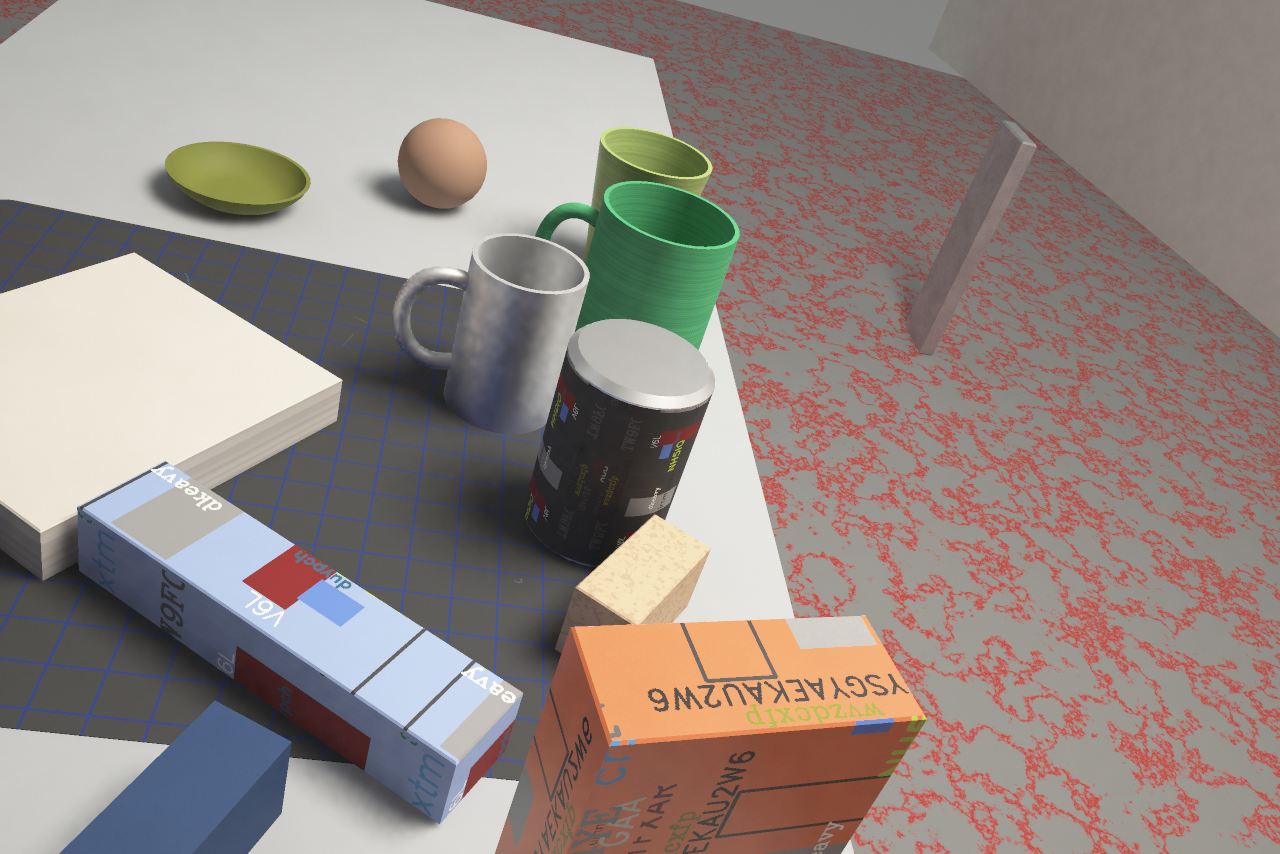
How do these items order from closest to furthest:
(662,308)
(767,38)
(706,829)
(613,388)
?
(706,829) → (613,388) → (662,308) → (767,38)

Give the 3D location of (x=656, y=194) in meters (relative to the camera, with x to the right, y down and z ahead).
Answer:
(0.011, -0.153, 0.720)

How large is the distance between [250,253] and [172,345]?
16.5cm

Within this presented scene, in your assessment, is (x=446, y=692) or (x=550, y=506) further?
(x=550, y=506)

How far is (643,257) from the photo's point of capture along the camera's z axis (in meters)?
0.656

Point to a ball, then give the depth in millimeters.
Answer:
[442, 163], 797 millimeters

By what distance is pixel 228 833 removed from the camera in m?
0.364

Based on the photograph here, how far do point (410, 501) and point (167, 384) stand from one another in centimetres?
13.2

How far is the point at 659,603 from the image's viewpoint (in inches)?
19.36

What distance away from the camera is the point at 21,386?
0.511m

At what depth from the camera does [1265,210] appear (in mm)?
3471

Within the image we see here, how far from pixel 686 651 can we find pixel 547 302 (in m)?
0.332

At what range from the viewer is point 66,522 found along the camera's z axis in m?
0.455

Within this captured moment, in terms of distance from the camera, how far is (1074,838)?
151.4cm

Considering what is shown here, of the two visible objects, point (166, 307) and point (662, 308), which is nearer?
point (166, 307)

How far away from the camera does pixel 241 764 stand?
14.60 inches

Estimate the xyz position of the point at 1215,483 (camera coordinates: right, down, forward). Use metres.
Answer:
(1.310, 0.129, 2.484)

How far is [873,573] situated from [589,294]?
1.301m
